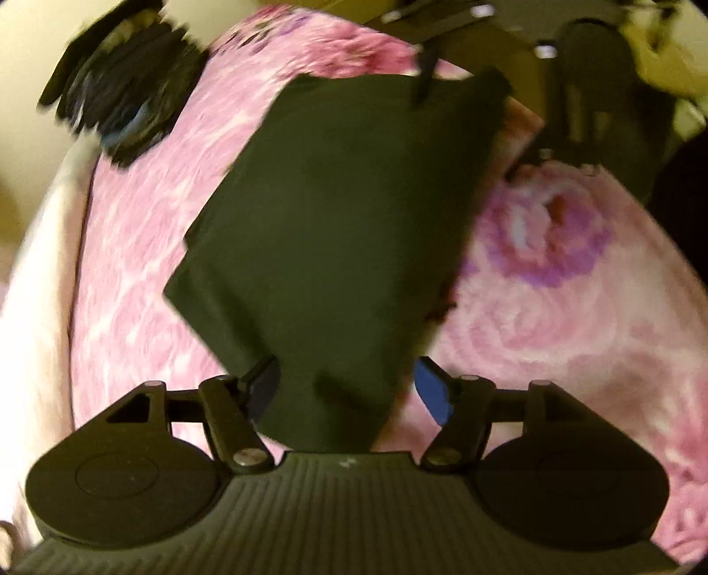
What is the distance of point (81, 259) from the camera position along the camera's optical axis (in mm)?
608

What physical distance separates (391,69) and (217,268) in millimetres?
301

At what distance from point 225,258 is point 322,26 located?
482 millimetres

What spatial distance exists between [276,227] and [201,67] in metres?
0.746

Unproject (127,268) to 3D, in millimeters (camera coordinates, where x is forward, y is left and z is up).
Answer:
(456, 385, 42)

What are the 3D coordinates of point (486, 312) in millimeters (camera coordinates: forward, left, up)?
(214, -89, -12)

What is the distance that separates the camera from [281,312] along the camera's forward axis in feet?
0.828

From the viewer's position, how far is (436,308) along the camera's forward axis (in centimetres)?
22.7

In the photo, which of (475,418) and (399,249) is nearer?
(475,418)

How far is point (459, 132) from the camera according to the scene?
0.741 feet

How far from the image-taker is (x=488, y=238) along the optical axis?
224 mm

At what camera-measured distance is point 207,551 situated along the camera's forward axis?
0.036 meters

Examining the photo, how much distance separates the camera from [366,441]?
0.208m

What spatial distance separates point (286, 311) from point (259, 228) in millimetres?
79

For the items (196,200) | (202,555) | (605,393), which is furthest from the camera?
(196,200)

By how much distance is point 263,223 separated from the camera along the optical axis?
0.271 meters

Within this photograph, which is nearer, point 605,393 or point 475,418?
point 475,418
